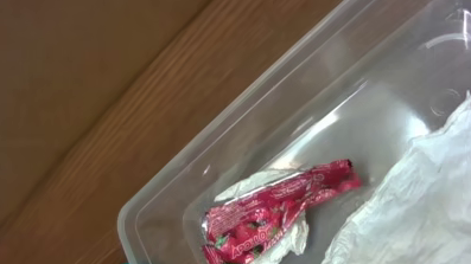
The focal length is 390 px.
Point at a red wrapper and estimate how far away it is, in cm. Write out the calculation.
Location: (249, 223)
Opposite edges: (204, 252), (347, 160)
Size in pixels = √((347 − 204)² + (252 − 160)²) = 170 px
Physical size ≈ 13.6 cm
Distance = focal length × physical size ÷ size in pixels = 390 × 13.6 ÷ 170 = 31.2 cm
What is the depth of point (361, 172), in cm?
31.4
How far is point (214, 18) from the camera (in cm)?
40.6
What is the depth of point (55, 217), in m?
0.526
